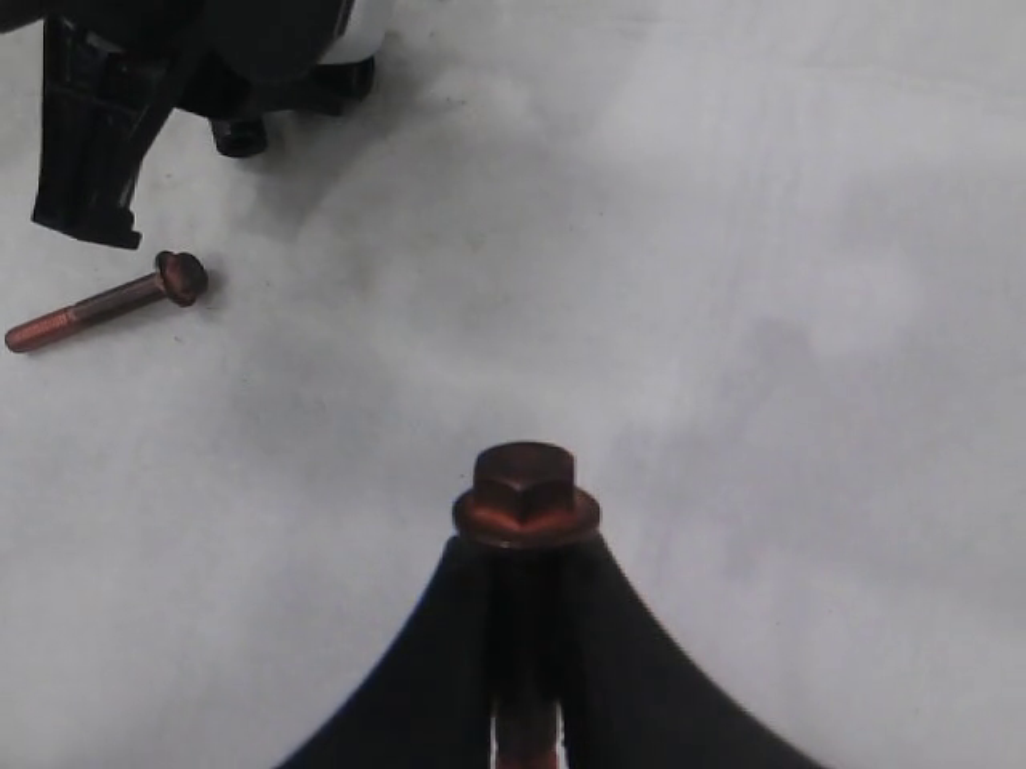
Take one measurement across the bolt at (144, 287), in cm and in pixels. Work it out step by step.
Real span ≈ 6.2 cm
Endpoints: (34, 319), (205, 270)
Span in pixels = √((205 - 34)² + (319 - 270)²) = 178 px
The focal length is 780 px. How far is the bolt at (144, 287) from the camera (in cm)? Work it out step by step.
Depth = focal length · real span / span in pixels = 780 · 6.2 / 178 = 27.2 cm
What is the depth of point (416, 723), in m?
0.072
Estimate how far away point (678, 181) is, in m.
0.267
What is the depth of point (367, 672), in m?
0.259
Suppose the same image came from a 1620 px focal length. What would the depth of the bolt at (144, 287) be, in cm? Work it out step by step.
Depth = focal length · real span / span in pixels = 1620 · 6.2 / 178 = 56.4 cm
